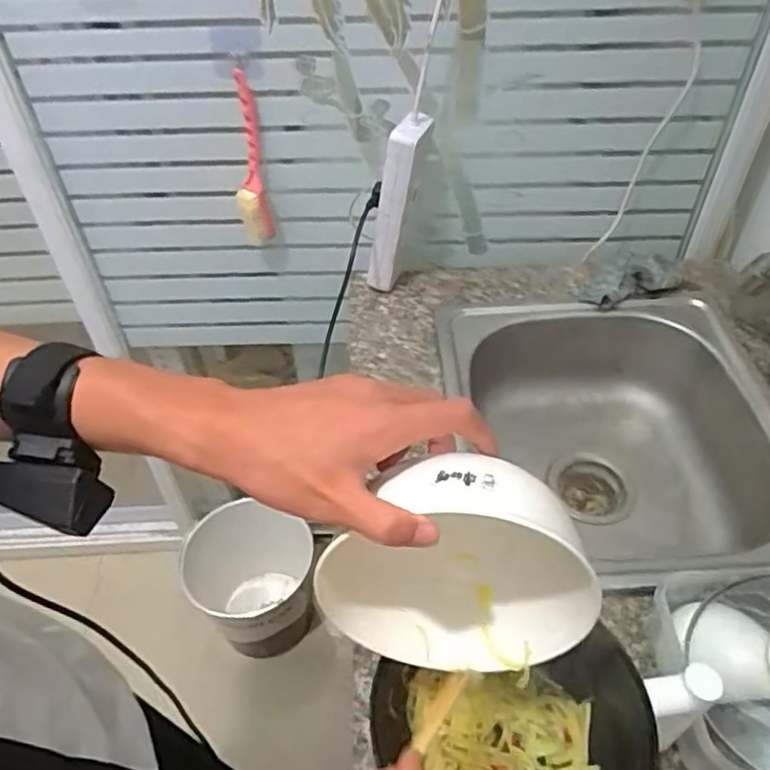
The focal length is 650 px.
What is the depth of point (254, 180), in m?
0.814
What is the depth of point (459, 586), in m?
0.343
